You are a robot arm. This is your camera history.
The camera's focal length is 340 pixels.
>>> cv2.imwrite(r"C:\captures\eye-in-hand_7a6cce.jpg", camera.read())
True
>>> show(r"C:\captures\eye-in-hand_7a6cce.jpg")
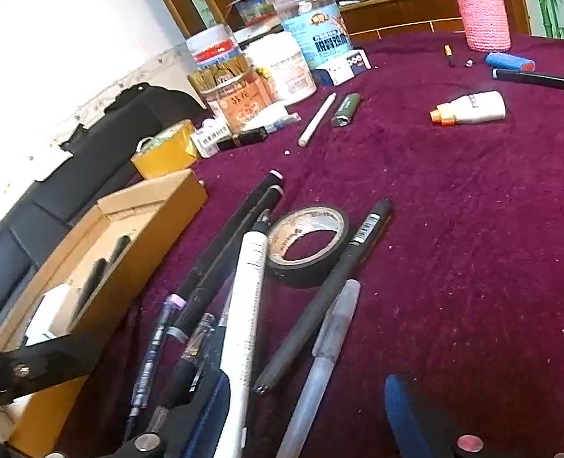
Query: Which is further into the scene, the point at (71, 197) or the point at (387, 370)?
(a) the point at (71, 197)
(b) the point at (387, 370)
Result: a
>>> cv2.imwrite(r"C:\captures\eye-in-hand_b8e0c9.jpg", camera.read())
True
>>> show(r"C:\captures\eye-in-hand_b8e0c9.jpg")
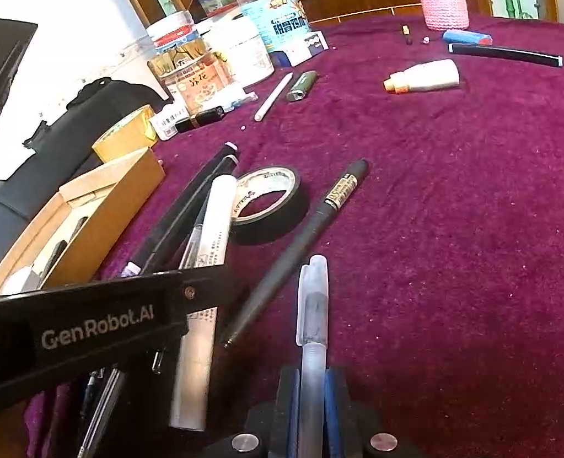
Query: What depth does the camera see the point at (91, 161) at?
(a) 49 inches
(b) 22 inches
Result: a
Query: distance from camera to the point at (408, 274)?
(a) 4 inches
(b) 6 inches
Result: b
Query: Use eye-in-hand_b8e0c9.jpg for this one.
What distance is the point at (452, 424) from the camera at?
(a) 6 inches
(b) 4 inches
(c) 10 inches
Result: b
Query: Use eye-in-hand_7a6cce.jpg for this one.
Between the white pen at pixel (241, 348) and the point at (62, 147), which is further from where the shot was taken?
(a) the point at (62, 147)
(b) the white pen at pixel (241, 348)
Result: a
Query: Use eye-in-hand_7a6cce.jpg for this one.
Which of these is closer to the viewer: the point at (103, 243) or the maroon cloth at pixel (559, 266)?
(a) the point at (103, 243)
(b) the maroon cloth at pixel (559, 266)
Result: b
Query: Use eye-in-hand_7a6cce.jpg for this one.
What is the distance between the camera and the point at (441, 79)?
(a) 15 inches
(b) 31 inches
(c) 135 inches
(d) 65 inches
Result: a
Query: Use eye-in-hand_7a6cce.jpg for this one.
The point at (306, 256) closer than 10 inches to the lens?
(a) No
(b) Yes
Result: b
